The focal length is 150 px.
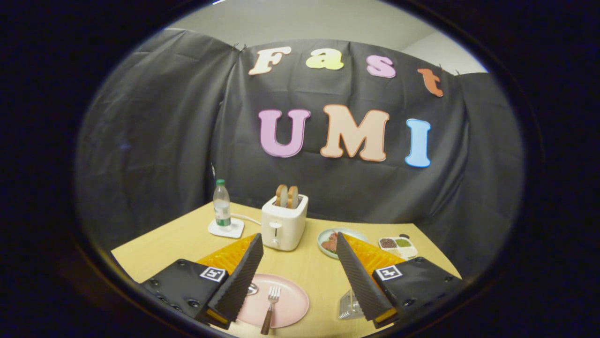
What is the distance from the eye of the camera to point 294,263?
404mm

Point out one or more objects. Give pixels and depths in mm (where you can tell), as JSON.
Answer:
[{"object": "yellow table", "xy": [159, 244]}, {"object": "fork", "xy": [271, 307]}, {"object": "wire cutlery holder", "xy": [349, 307]}, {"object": "spoon", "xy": [252, 289]}, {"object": "water bottle", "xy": [221, 205]}, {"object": "small snack tray", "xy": [398, 246], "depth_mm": 463}]

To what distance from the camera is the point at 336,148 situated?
752 mm

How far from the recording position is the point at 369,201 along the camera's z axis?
75.2 cm

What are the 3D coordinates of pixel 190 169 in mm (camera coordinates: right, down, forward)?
(-733, -39, 795)

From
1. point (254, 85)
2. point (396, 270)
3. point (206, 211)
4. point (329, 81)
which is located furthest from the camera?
point (254, 85)

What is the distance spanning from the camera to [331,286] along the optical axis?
0.307 metres

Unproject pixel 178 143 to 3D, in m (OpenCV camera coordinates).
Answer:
(-0.775, -0.224, 0.694)

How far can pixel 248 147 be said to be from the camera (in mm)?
849

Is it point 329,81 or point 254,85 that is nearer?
point 329,81

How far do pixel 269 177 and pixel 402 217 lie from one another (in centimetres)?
80.3

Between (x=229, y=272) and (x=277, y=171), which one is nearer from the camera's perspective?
(x=229, y=272)

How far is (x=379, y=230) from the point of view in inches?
24.79

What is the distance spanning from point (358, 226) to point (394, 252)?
0.257 metres

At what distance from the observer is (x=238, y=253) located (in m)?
0.098

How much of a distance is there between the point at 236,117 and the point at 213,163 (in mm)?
374

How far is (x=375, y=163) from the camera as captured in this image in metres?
0.720

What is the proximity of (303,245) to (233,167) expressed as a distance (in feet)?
2.230
